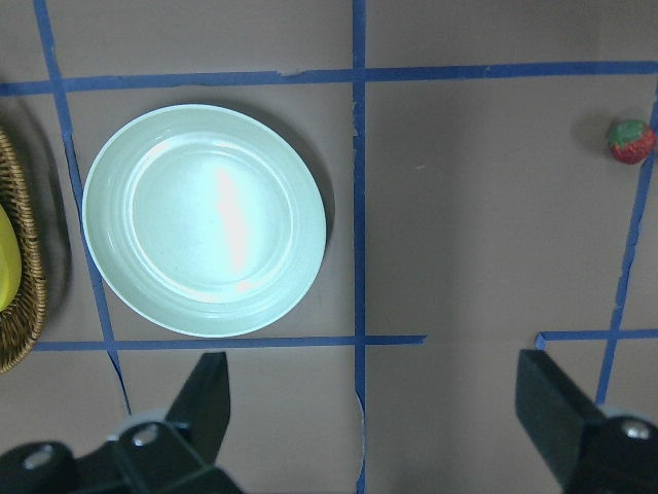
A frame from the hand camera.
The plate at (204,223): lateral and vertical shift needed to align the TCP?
5.1 inches to the left; 0.2 inches up
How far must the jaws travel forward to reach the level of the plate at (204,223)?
9.9 inches
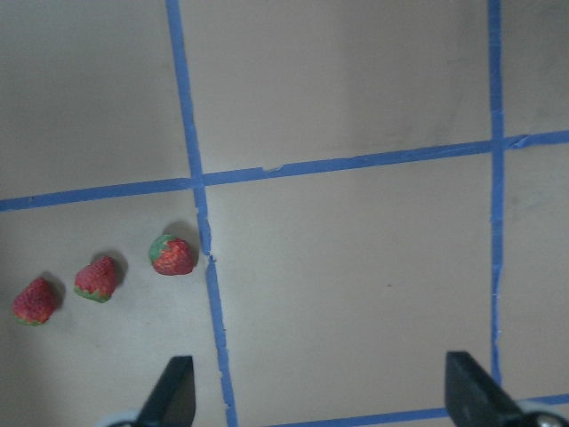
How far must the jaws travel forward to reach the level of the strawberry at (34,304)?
6.4 inches
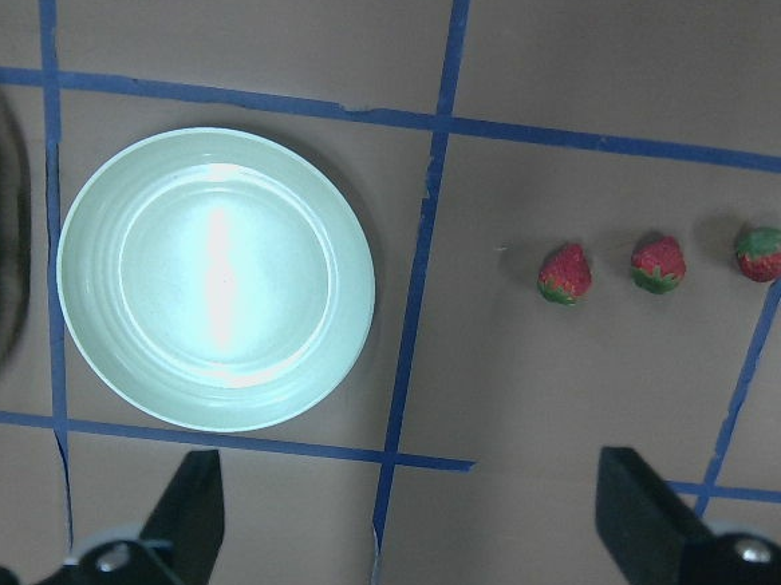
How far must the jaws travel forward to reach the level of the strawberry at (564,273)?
9.3 inches
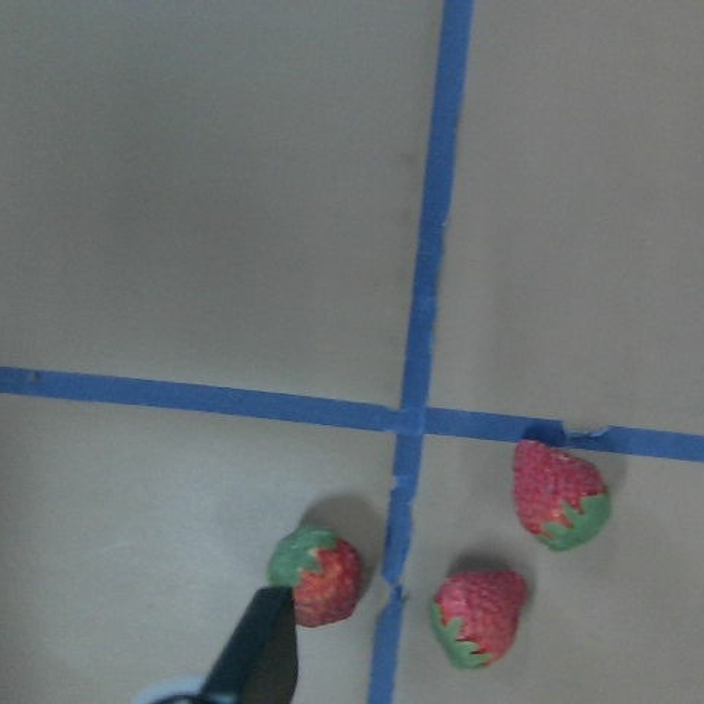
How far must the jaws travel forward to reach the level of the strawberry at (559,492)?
2.3 inches
